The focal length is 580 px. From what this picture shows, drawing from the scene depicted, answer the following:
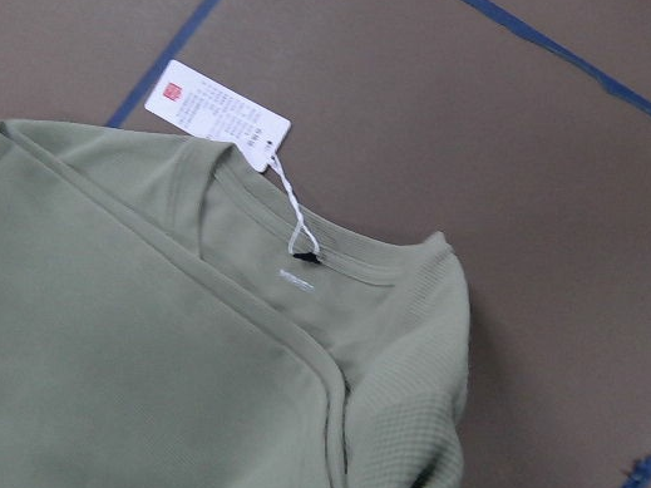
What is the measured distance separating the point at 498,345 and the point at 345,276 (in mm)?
101

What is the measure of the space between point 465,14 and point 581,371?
23.7 cm

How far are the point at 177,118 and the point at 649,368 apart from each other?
33.4 centimetres

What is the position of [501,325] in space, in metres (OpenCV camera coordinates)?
(0.104, 0.048, 0.343)

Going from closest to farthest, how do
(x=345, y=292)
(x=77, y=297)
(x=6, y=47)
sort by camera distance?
1. (x=345, y=292)
2. (x=77, y=297)
3. (x=6, y=47)

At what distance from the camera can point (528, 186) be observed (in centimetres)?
35.5

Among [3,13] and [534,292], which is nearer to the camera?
[534,292]

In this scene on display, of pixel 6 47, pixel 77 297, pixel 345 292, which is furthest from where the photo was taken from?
pixel 6 47

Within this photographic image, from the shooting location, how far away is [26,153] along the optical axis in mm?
414

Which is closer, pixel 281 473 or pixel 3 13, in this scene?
pixel 281 473

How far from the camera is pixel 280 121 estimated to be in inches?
15.18

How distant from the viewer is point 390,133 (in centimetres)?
37.4

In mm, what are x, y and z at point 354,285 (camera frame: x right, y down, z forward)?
(18, 26, 362)

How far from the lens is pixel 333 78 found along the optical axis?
387 millimetres

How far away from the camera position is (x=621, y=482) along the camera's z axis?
0.321m

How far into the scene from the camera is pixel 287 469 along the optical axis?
13.32 inches

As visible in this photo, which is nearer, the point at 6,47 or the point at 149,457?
the point at 149,457

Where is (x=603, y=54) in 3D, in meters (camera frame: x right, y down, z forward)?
(0.175, -0.119, 0.360)

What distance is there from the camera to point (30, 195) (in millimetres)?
408

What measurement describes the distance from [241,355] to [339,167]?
5.33 inches

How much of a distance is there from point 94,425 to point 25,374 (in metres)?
0.059

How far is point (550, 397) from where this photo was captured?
33.3 centimetres

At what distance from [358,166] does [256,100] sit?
85 mm
